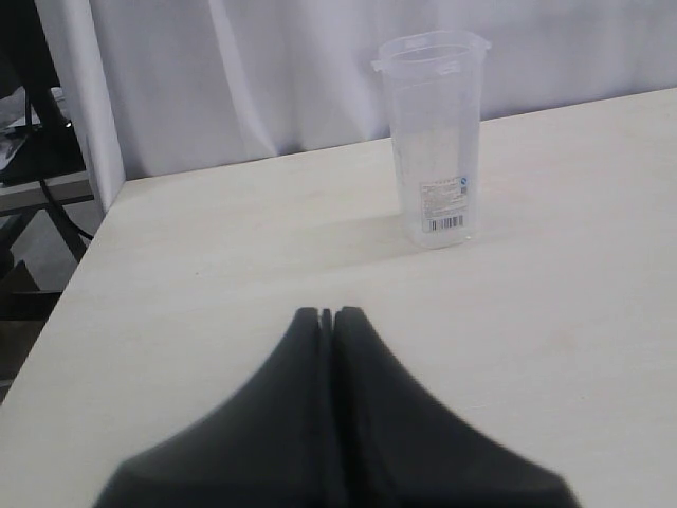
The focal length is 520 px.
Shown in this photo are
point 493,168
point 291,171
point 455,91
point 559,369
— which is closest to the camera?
point 559,369

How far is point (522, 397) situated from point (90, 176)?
541 mm

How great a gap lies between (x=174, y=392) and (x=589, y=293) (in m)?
0.305

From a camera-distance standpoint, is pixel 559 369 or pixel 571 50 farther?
pixel 571 50

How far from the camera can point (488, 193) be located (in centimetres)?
52.2

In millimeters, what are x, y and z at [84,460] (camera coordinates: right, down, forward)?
(-156, 142, 324)

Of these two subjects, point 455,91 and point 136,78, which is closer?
point 455,91

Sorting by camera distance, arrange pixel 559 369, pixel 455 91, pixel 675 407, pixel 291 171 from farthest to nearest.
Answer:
1. pixel 291 171
2. pixel 455 91
3. pixel 559 369
4. pixel 675 407

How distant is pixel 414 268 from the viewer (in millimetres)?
438

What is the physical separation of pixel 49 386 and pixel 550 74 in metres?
0.635

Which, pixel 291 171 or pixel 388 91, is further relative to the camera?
pixel 291 171

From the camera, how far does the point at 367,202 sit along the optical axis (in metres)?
0.541

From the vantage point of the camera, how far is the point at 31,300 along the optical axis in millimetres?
1204

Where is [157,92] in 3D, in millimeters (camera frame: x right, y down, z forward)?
(-211, -161, 616)

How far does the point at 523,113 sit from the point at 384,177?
0.234 m

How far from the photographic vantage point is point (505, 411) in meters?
0.310

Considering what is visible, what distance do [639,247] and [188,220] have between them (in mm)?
427

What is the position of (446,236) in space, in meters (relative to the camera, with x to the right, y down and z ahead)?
(0.095, 0.006, 0.449)

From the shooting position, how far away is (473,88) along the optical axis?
1.272 feet

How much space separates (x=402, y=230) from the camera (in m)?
0.488

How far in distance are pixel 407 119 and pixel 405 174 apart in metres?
0.050

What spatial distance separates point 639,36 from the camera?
649 mm

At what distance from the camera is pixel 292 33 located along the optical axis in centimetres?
59.9
